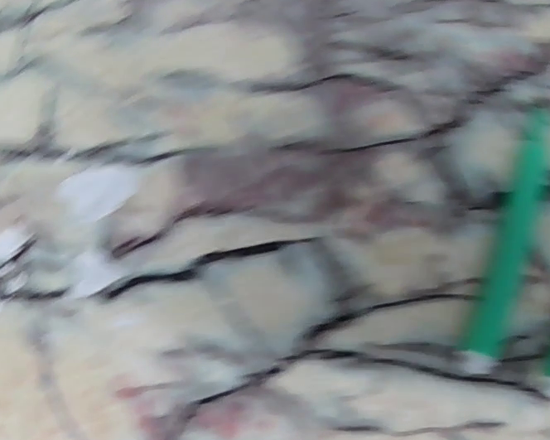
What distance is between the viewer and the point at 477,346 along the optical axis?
20.1cm

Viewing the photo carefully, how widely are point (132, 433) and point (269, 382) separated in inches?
2.36

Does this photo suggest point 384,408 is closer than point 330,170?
Yes

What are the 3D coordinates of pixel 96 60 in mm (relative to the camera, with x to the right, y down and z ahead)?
(-82, -78, 250)

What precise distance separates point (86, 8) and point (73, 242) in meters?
0.123

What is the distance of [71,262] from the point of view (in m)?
0.227

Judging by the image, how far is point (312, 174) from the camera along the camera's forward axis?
0.756 feet

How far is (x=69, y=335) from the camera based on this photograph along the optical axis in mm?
219

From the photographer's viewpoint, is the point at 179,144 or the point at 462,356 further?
the point at 179,144

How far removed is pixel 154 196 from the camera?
23.1cm

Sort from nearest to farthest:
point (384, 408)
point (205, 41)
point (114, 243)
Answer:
point (384, 408), point (114, 243), point (205, 41)

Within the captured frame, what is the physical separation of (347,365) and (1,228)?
0.164 meters

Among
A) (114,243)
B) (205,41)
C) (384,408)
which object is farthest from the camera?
(205,41)

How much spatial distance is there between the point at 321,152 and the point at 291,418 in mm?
108

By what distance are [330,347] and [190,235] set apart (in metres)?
0.073

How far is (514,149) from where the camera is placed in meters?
0.229

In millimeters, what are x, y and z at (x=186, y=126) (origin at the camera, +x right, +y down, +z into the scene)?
(-37, -41, 238)

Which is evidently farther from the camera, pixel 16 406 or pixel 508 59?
pixel 508 59

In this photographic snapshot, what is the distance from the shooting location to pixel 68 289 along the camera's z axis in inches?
8.83

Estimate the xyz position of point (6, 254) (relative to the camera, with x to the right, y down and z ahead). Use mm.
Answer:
(-120, 14, 230)

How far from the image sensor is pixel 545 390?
20.4 centimetres

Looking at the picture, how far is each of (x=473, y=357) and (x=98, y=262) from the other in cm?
16.1

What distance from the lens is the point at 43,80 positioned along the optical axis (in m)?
0.249
